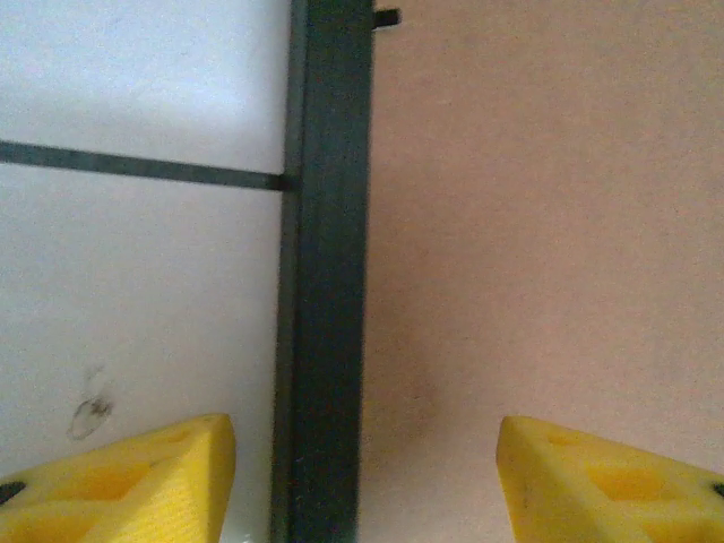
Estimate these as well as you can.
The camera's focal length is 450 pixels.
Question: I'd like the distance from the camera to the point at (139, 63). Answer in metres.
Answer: 0.09 metres or so.

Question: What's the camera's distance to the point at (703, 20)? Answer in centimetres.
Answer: Approximately 16 centimetres.

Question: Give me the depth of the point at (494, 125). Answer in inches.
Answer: The depth is 5 inches.

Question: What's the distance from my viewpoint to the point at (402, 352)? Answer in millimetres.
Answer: I'd say 106 millimetres.

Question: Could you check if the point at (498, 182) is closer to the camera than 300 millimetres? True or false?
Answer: True.

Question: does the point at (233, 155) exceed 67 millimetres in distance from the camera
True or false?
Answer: True.

